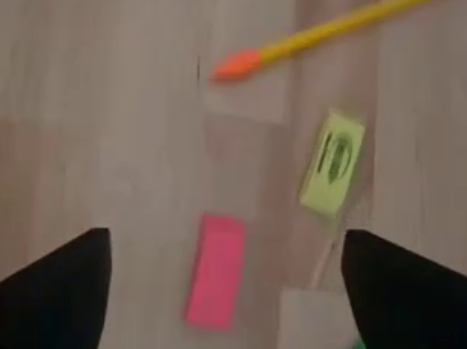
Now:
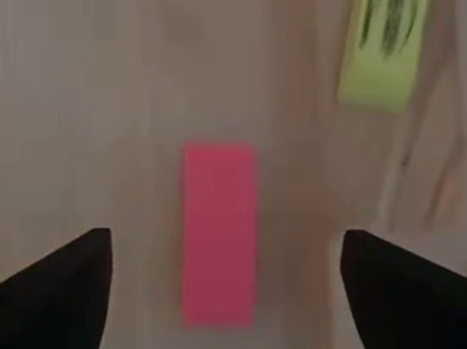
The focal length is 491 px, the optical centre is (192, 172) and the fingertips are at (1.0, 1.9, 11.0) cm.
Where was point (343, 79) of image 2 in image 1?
[304, 191]
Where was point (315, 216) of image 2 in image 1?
[274, 272]
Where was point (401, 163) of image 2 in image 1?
[331, 247]
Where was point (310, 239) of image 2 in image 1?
[270, 285]
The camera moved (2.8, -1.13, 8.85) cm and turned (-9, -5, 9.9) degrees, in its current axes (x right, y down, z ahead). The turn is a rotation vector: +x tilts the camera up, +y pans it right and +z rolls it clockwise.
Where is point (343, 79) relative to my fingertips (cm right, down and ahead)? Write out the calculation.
Same point in image 1: (304, 191)
Lens distortion: small, but the parallax is too slight for a reliable depth
Depth ~ 14.3 cm
Right of the camera = (x - centre x) * depth / focal length = (343 - 192) * 14.3 / 491 = 4.4 cm
Down from the camera = (y - centre y) * depth / focal length = (79 - 172) * 14.3 / 491 = -2.7 cm
Offset = (right, down, depth) - fingertips = (4.4, -2.7, 14.3) - (1.0, 1.9, 11.0) = (3.4, -4.6, 3.3) cm
Between the fingers? no
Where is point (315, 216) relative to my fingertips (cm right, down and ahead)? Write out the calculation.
Same point in image 1: (274, 272)
Lens distortion: small
Corrected for the turn = (274, 272) rotated by (9, 5, -9.9) degrees = (326, 176)
Shift in y = 176 - 216 = -40 px
Pixels from centre = 176 - 172 = 4 px
Depth = (focal length * move down - pixels from centre * move ahead) / shift = (491 * (-1.13) - 4 * 8.85) / (-40) = (-554.83 - 35.4) / (-40) = -590.23 / (-40) = 14.8 cm
Right of the camera = (x - centre x) * depth / focal length = (315 - 192) * 14.8 / 491 = 3.7 cm
Down from the camera = (y - centre y) * depth / focal length = (216 - 172) * 14.8 / 491 = 1.3 cm
Offset = (right, down, depth) - fingertips = (3.7, 1.3, 14.8) - (1.0, 1.9, 11.0) = (2.7, -0.6, 3.8) cm
Between the fingers? no
